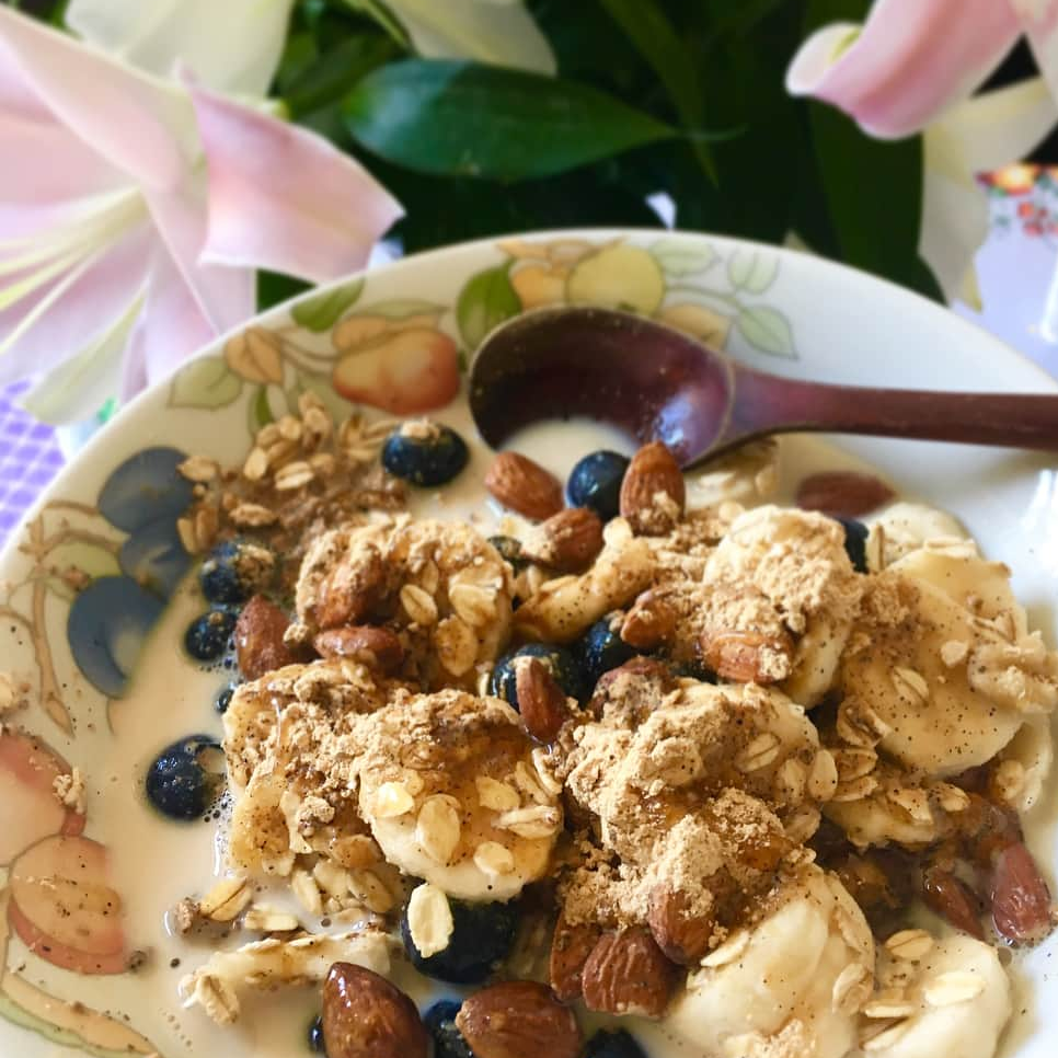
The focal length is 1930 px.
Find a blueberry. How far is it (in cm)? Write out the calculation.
Position in the image: (469, 942)
Edge pixels: (417, 969), (519, 915)
Size in pixels = √((519 − 417)² + (969 − 915)²) = 115 px
Actual size ≈ 1.8 cm
Depth = focal length × actual size ÷ size in pixels = 1930 × 1.8 ÷ 115 = 30.2 cm
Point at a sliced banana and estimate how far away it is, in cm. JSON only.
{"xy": [780, 1005], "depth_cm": 28.5}
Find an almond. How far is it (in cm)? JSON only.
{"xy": [371, 1033], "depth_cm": 28.7}
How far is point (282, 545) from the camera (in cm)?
36.7
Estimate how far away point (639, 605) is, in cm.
32.9
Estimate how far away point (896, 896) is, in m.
0.309
